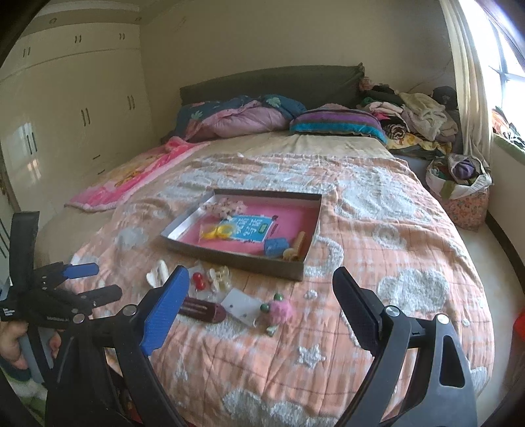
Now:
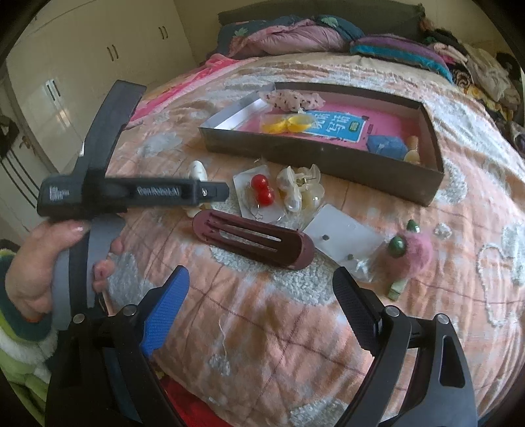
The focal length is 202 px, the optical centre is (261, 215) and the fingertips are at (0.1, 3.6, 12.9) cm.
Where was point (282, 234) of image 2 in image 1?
[208, 305]
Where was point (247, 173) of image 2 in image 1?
[190, 270]
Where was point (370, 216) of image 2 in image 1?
[260, 292]
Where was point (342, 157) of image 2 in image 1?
[242, 261]
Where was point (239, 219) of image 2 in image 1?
[187, 298]
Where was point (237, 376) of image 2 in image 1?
[191, 379]
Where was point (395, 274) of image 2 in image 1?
[269, 322]
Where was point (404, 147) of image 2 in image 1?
[286, 245]
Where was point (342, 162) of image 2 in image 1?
[243, 263]
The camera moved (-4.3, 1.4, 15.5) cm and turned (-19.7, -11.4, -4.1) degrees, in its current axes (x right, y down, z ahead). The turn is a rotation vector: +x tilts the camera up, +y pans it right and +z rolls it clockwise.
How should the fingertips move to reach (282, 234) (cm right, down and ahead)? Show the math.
Match in image 1: (208, 305)
Lens distortion: too large to triangulate
Depth ≈ 15.5 cm
Right of the camera = (x - centre x) · depth / focal length = (282 - 261) · 15.5 / 202 = 1.6 cm
Down from the camera = (y - centre y) · depth / focal length = (234 - 215) · 15.5 / 202 = 1.5 cm
Offset = (right, down, depth) - fingertips = (1.6, 1.5, 15.5) - (0.1, 3.6, 12.9) = (1.5, -2.1, 2.6) cm
Between the fingers? no
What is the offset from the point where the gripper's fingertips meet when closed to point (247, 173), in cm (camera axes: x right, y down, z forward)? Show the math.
Match in image 1: (190, 270)
Lens distortion: too large to triangulate
Depth ≈ 21.6 cm
Right of the camera = (x - centre x) · depth / focal length = (247 - 261) · 21.6 / 202 = -1.5 cm
Down from the camera = (y - centre y) · depth / focal length = (173 - 215) · 21.6 / 202 = -4.5 cm
Offset = (right, down, depth) - fingertips = (-1.5, -4.5, 21.6) - (0.1, 3.6, 12.9) = (-1.6, -8.1, 8.7) cm
Between the fingers? no
